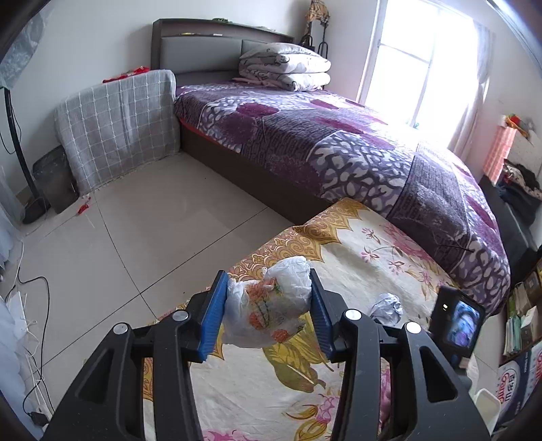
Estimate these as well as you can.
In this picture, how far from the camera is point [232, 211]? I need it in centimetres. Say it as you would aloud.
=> Eighty-three centimetres
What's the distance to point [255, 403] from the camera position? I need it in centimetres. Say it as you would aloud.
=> Twenty centimetres
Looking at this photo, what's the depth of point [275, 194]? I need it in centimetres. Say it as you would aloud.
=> Seventy-seven centimetres
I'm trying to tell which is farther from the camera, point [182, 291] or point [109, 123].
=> Point [109, 123]
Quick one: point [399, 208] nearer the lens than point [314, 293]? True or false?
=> False
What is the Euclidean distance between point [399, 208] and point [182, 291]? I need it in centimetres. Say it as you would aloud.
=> Sixty-five centimetres
